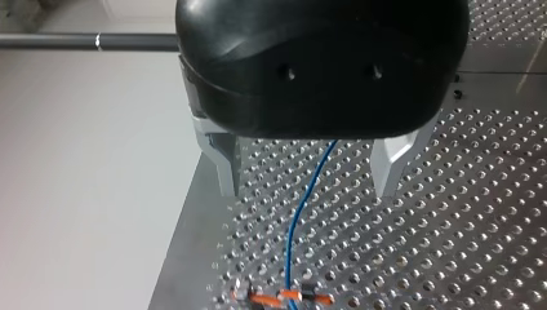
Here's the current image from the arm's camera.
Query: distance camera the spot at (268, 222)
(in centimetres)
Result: 37.4
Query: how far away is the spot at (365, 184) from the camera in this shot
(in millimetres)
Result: 382
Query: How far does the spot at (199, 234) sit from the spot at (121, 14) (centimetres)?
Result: 183.7
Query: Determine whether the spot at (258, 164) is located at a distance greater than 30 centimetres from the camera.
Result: yep
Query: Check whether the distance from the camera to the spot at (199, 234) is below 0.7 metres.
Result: yep
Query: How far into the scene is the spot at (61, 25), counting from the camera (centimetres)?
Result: 195.1
